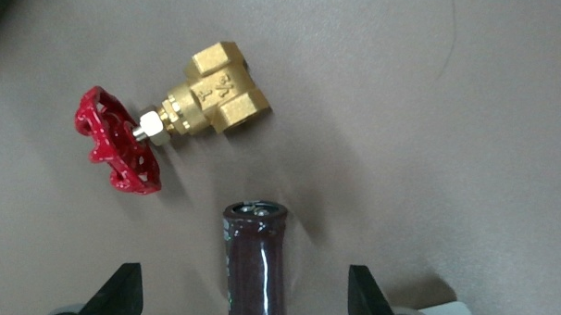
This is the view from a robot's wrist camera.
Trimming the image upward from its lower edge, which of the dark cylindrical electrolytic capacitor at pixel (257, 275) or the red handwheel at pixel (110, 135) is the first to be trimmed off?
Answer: The dark cylindrical electrolytic capacitor
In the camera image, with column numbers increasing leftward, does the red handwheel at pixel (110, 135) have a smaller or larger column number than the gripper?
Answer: Larger
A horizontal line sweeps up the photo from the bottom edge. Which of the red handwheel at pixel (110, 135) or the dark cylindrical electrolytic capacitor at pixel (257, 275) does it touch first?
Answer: The dark cylindrical electrolytic capacitor
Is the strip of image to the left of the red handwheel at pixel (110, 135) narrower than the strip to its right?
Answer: Yes
